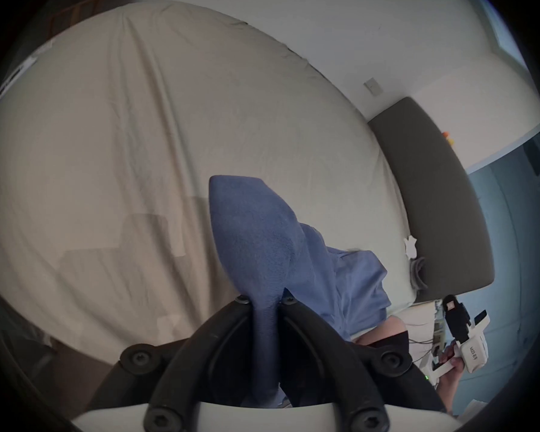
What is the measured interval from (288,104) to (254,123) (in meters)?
0.166

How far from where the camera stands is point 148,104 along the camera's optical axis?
174 millimetres

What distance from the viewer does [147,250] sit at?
145mm

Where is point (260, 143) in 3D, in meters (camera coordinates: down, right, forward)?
(-0.117, -0.016, 0.261)

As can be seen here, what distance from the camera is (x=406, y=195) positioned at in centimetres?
89.0

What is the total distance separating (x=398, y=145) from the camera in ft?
3.245

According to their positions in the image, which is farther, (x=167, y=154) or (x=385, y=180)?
(x=385, y=180)

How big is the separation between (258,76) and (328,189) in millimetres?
342

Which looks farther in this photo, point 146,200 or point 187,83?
point 187,83

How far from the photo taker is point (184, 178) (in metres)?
0.181

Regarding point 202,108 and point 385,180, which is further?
point 385,180

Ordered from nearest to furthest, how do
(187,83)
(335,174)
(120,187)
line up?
(120,187), (187,83), (335,174)

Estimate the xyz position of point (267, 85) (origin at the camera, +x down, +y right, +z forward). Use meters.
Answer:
(-0.327, -0.005, 0.349)

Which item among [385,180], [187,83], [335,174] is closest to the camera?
[187,83]

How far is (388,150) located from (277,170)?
128.8 cm

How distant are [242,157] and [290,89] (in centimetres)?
35.7

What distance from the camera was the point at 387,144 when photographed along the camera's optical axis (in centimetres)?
108.1

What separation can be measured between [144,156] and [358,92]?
1537 millimetres

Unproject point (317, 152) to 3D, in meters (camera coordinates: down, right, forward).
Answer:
(-0.138, 0.104, 0.351)

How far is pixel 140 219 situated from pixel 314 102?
0.575 metres

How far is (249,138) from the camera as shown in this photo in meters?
0.253

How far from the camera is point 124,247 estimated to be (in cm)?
13.1

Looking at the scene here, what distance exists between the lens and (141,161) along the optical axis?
0.158 metres
